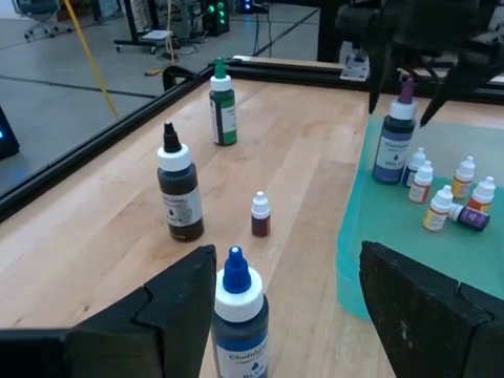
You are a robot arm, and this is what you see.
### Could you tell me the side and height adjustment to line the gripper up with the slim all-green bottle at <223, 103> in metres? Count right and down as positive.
[-0.054, -0.011]

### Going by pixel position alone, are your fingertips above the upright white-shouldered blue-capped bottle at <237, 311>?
yes

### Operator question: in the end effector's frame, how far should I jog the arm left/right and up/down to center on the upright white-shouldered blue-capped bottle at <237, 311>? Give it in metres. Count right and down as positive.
[-0.019, 0.065]

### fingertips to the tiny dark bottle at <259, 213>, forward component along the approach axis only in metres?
0.217

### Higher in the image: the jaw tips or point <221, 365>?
the jaw tips

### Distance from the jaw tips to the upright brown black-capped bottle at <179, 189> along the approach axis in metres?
0.200

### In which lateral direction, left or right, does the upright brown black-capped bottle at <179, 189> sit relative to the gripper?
left

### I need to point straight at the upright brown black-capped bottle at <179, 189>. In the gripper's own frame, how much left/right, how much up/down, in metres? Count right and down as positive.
[-0.080, 0.049]

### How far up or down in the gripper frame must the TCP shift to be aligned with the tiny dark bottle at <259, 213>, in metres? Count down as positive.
0.080

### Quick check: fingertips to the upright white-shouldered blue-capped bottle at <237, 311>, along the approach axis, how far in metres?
0.051

